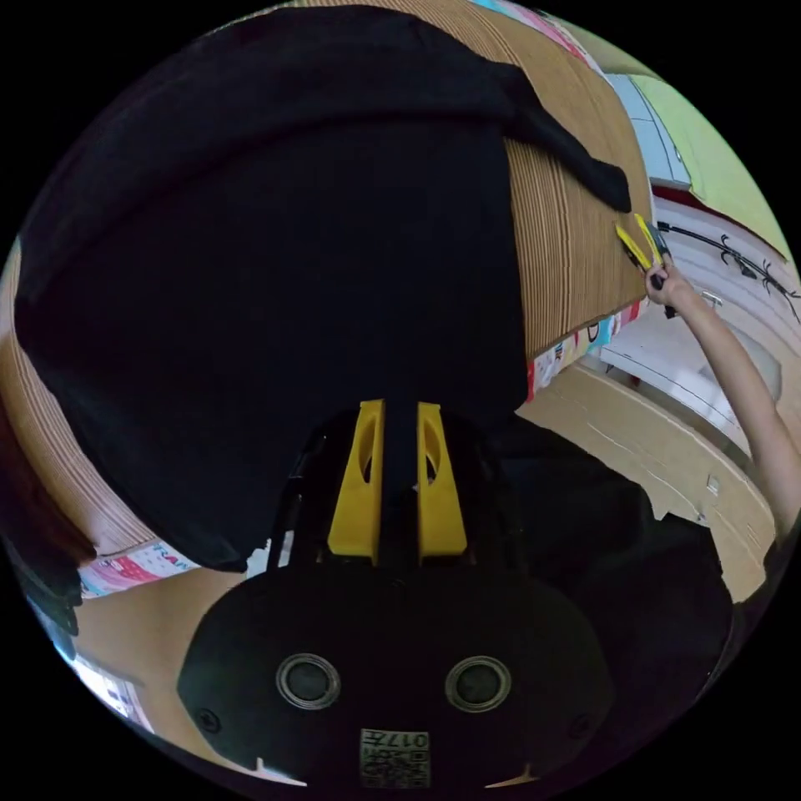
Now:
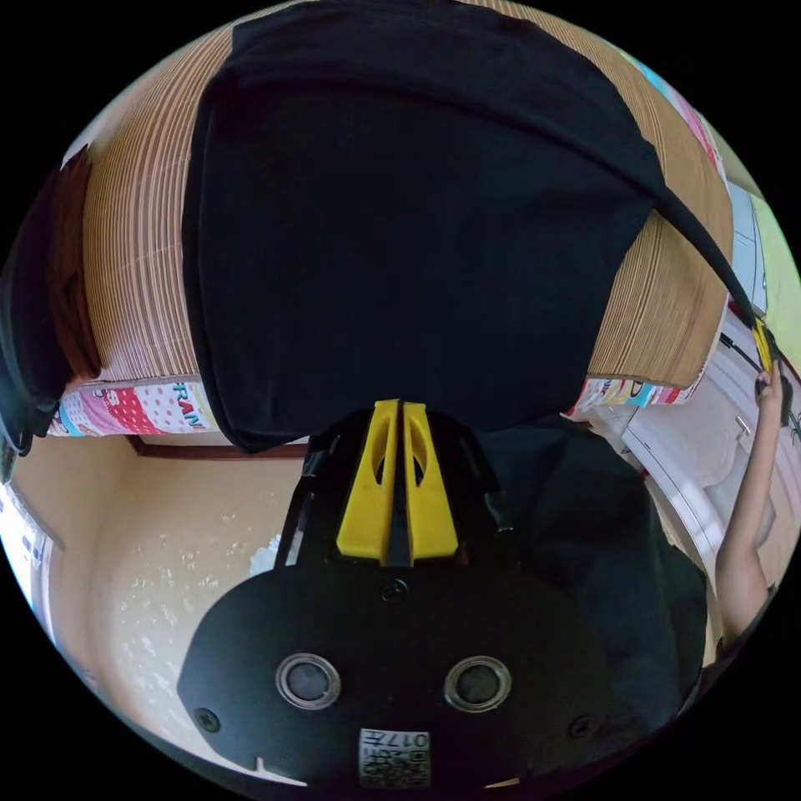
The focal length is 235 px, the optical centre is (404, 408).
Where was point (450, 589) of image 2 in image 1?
on the gripper
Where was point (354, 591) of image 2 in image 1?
on the gripper
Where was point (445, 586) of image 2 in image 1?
on the gripper
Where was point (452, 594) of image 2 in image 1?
on the gripper
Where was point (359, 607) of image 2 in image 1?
on the gripper
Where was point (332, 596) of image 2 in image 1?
on the gripper
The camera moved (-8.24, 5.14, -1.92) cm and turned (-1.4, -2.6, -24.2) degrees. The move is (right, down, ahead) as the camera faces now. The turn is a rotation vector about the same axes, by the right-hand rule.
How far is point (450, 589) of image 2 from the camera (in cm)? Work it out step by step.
Same point in image 1: it moves with the camera, so can't triangulate
Depth by eye ≈ 4.6 cm
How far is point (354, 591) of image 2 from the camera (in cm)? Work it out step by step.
Same point in image 1: it moves with the camera, so can't triangulate
Depth by eye ≈ 4.5 cm
